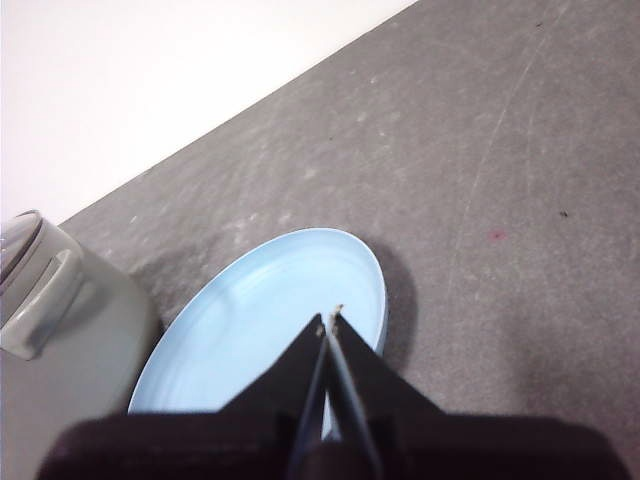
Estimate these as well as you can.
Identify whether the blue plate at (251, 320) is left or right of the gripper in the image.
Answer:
left
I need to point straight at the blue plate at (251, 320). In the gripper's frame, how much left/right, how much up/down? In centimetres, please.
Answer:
left: 6 centimeters, then down: 11 centimeters
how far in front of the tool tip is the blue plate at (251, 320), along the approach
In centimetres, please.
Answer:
18 centimeters
